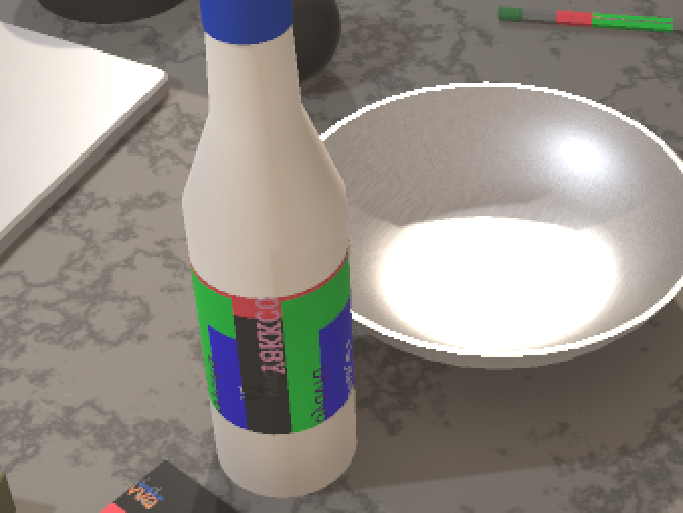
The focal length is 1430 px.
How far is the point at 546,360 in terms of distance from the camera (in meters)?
0.595

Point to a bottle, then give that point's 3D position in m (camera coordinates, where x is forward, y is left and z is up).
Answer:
(267, 245), at (0.500, 0.026, 0.004)

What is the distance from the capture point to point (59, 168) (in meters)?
0.742

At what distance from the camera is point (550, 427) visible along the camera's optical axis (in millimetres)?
617

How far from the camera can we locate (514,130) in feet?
2.395
